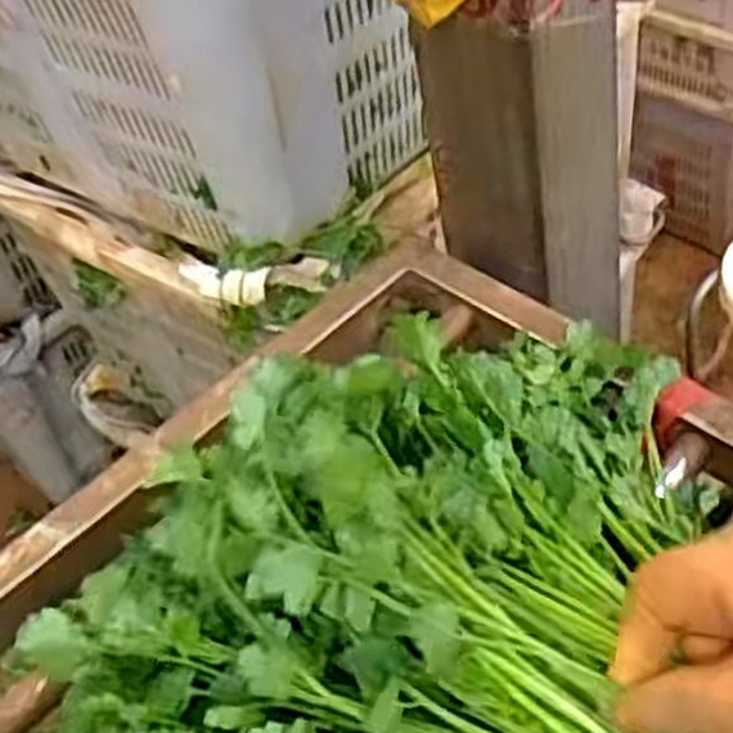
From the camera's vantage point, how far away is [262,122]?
77.1 centimetres

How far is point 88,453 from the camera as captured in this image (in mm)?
1689

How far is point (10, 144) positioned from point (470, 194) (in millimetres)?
493

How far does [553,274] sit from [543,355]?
5.04 inches

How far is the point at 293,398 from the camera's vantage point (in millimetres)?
479

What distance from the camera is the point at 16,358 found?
4.766 feet

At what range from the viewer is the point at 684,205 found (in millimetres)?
1912

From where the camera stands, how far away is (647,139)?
1.838 metres

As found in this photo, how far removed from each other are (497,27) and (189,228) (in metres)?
0.379

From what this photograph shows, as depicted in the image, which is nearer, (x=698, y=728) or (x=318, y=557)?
(x=698, y=728)

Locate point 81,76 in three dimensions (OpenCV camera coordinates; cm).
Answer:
(-21.9, -22.7, 79.6)

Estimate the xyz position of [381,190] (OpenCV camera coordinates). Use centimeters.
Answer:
(1.4, -15.6, 88.7)

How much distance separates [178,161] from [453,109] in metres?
0.237

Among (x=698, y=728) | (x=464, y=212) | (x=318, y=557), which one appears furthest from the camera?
(x=464, y=212)

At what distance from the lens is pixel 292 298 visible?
807 mm

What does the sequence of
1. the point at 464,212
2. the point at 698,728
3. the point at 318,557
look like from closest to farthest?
the point at 698,728, the point at 318,557, the point at 464,212

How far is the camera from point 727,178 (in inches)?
70.86

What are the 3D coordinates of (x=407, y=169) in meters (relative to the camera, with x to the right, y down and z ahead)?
(0.037, -0.180, 0.905)

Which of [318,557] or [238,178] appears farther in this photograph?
[238,178]

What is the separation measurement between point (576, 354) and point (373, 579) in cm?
25.3

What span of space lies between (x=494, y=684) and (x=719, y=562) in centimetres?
10.2

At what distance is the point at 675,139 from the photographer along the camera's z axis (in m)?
1.799
